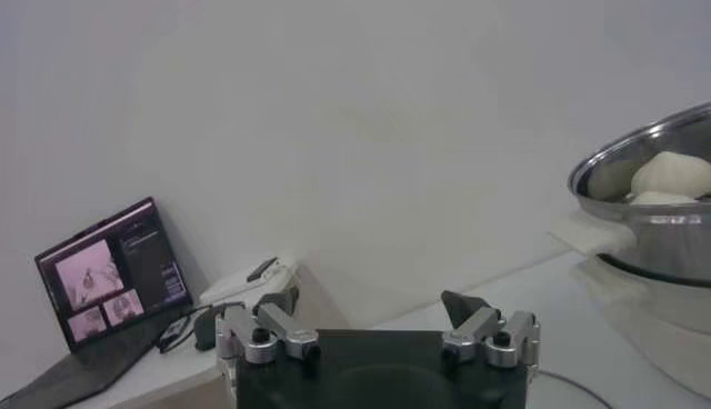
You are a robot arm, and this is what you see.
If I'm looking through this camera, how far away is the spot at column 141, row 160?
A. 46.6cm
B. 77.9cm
B
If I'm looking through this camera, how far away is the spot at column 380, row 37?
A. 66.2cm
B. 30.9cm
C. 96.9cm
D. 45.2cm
A
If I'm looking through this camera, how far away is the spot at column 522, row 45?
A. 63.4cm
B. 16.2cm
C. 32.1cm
A
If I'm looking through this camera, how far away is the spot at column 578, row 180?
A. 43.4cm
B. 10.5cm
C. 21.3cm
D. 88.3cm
A
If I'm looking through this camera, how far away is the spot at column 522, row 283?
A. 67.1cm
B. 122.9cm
A
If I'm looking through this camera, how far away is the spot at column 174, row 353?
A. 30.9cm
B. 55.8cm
B
